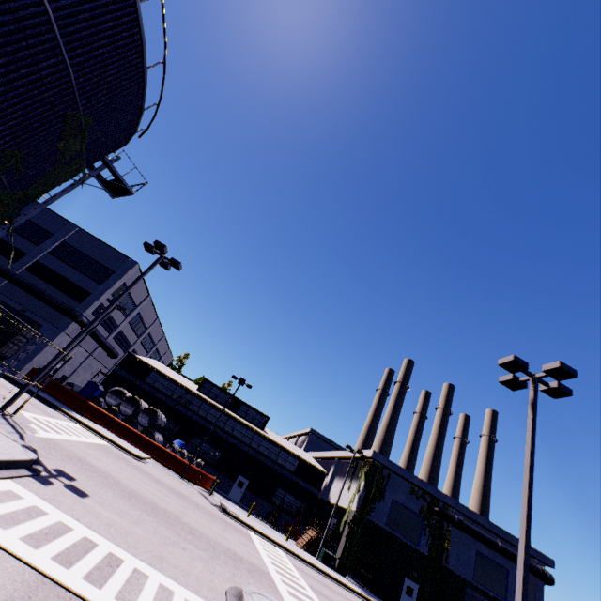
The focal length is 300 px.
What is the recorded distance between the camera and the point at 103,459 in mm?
16312

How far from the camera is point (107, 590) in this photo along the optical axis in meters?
5.70

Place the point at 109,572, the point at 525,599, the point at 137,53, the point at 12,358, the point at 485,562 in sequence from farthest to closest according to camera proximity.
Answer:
the point at 485,562 → the point at 12,358 → the point at 137,53 → the point at 525,599 → the point at 109,572

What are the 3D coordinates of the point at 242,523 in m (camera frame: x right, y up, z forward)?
(-4.39, -16.95, 22.84)

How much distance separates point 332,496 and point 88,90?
138 ft

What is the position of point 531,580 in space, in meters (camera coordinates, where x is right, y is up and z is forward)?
(23.64, -28.74, 30.81)

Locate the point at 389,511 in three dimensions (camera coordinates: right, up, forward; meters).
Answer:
(8.96, -21.28, 30.33)

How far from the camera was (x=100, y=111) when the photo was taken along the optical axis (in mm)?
10875

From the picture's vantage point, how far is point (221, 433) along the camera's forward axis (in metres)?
37.5

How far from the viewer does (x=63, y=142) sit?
10.5 meters

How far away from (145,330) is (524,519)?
161ft

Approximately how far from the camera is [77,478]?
1082 cm

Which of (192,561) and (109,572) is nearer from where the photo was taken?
(109,572)

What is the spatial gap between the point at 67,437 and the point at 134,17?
1931 cm

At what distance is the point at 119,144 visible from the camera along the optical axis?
46.7 feet

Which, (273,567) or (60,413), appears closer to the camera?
(273,567)

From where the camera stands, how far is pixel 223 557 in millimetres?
12070

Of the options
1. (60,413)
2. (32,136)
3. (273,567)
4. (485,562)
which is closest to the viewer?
(32,136)

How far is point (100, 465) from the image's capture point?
14.6 metres

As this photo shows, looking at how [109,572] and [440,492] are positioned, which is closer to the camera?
[109,572]

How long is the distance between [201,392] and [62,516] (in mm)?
36132

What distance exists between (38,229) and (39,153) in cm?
3147

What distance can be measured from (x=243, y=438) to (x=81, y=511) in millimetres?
31927
